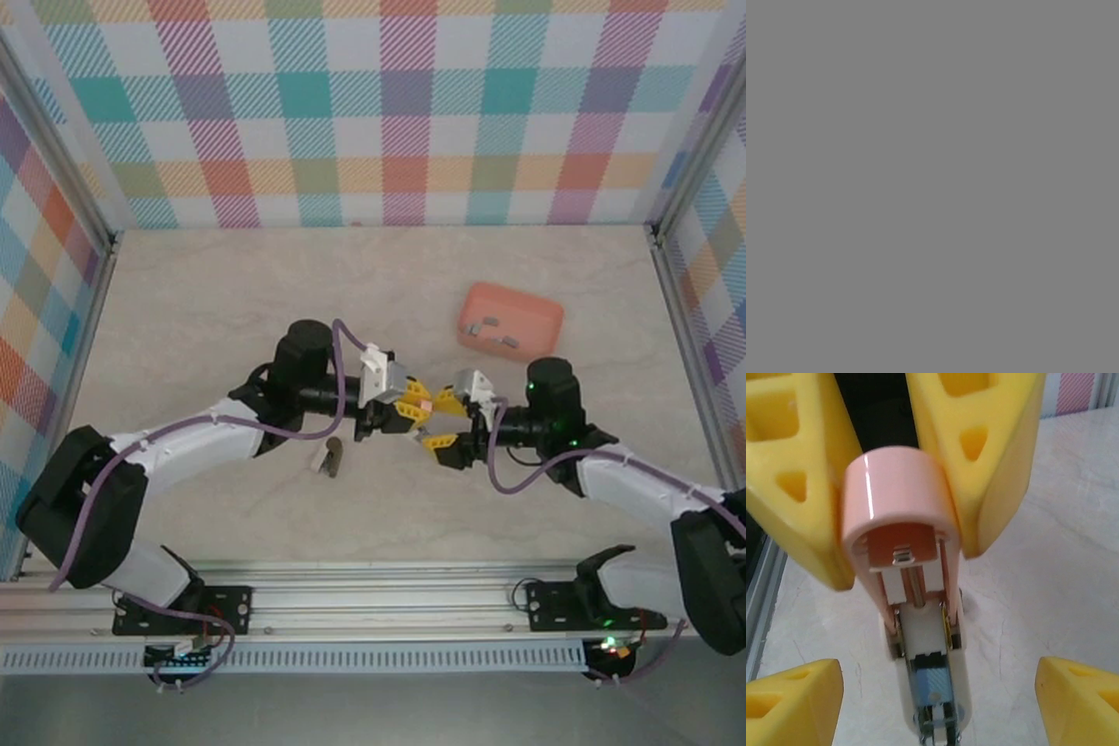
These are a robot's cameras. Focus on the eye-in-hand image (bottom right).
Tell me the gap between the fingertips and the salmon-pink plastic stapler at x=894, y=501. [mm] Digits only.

63

